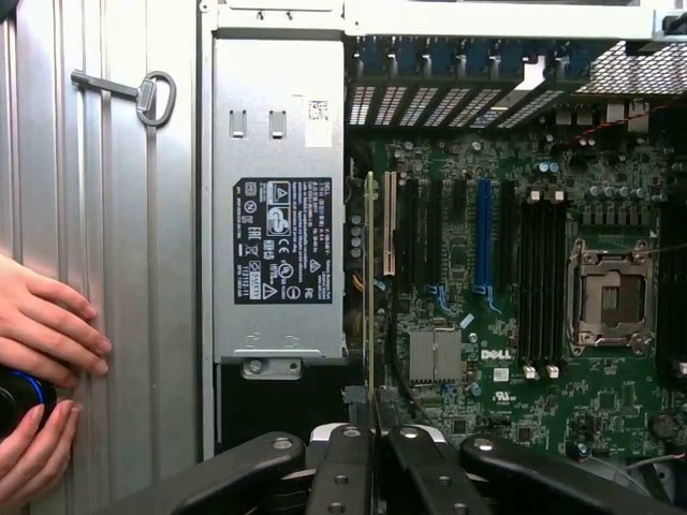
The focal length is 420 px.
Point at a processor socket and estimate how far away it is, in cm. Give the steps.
Pixel: (609, 281)
Opposite edges: (609, 250), (610, 346)
Size in pixels = sqrt((610 - 609)**2 + (346 - 250)**2) = 96 px
Physical size ~ 8.4 cm
Distance from the camera = focal length * physical size / size in pixels = 420 * 8.4 / 96 = 36.8 cm
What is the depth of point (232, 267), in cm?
21.5
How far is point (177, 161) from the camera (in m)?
0.37
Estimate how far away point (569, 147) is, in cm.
36.1
